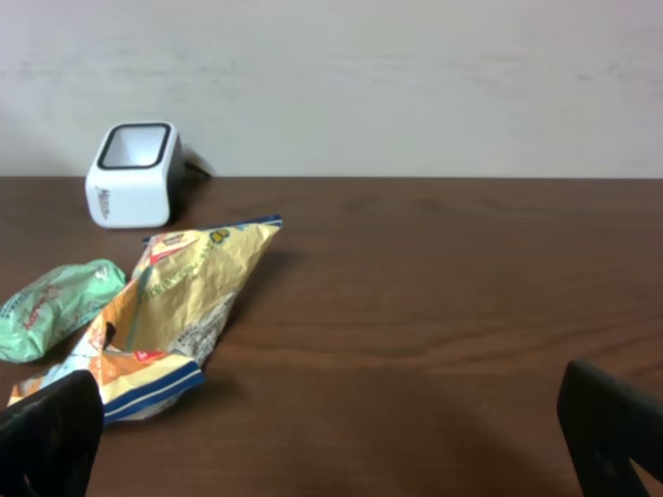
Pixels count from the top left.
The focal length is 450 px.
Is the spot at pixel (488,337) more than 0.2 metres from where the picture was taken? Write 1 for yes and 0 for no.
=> 1
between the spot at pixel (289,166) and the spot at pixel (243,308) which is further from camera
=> The spot at pixel (289,166)
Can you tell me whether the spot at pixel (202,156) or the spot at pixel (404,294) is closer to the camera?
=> The spot at pixel (404,294)
